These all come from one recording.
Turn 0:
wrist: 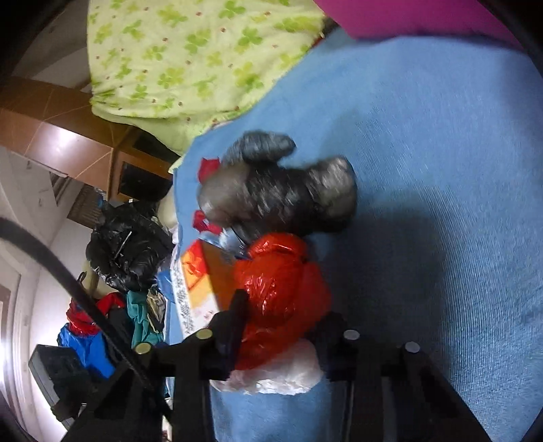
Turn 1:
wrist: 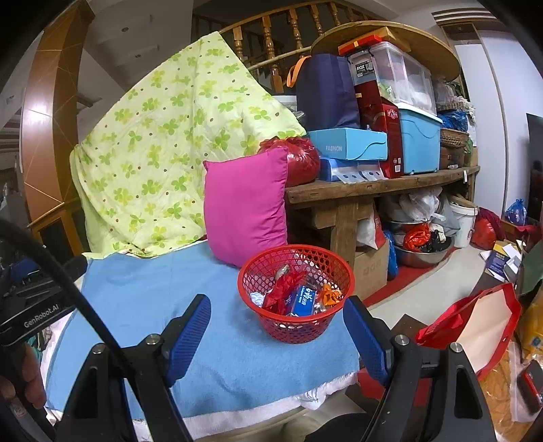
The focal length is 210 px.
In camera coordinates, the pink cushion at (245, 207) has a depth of 23 inches.
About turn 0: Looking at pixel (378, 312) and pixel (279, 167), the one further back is pixel (279, 167).
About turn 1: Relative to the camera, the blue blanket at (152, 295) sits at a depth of 25 inches.
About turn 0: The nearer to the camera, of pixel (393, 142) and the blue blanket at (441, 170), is the blue blanket at (441, 170).
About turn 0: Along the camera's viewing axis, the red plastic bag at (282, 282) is 4 inches out.
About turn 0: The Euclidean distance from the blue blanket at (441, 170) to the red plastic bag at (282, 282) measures 5 inches.
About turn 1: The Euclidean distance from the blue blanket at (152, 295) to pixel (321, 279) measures 23 inches.
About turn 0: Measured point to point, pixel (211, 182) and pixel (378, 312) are 6 inches apart.
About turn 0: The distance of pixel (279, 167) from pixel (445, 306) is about 6 inches.
